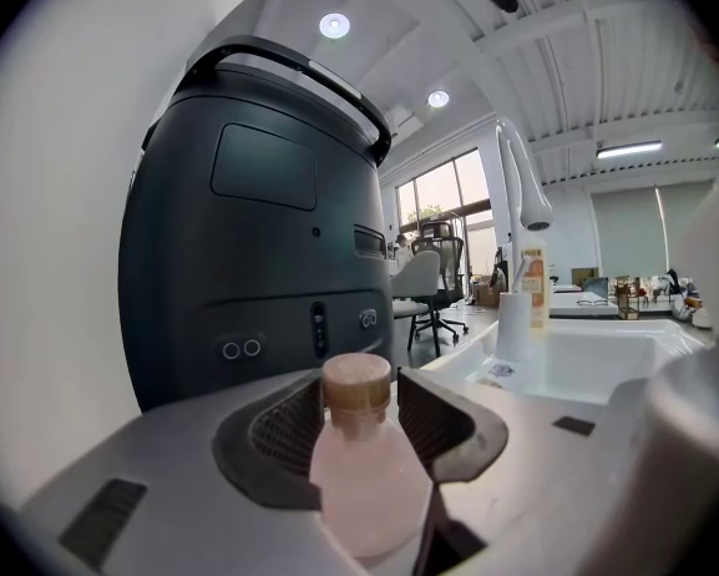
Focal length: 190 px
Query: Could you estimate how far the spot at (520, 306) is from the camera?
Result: The spot at (520, 306) sits about 25.2 cm away.
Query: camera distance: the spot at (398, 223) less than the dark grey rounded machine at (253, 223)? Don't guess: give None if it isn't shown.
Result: no
